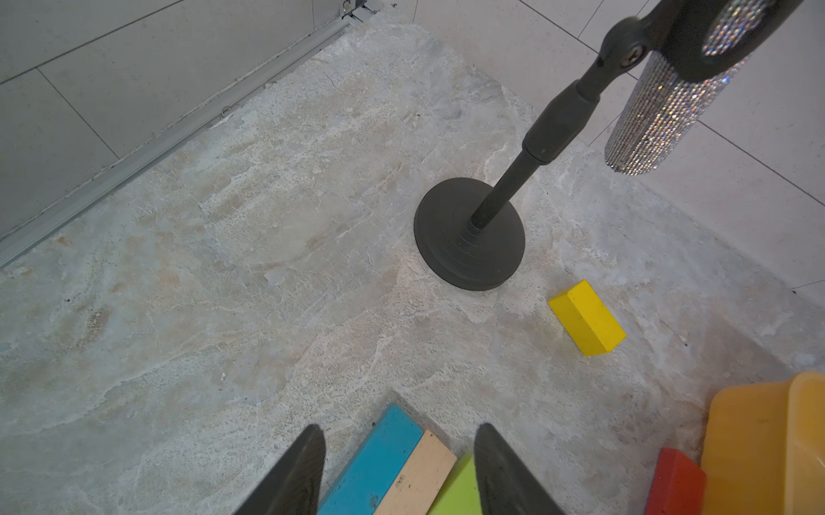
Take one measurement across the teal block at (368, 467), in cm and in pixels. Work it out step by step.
Actual span ≈ 3.0 cm
Opposite edges: (353, 457), (392, 483)
Span in pixels = √((392 - 353)² + (483 - 457)²) = 47 px
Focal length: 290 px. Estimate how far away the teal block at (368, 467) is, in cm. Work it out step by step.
Depth = focal length × actual span / span in pixels = 290 × 3.0 / 47 = 18.5 cm
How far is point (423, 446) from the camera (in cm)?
20.0
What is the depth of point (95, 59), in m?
0.236
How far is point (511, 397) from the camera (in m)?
0.238
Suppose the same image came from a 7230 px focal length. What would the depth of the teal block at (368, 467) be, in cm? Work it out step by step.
Depth = focal length × actual span / span in pixels = 7230 × 3.0 / 47 = 461.5 cm
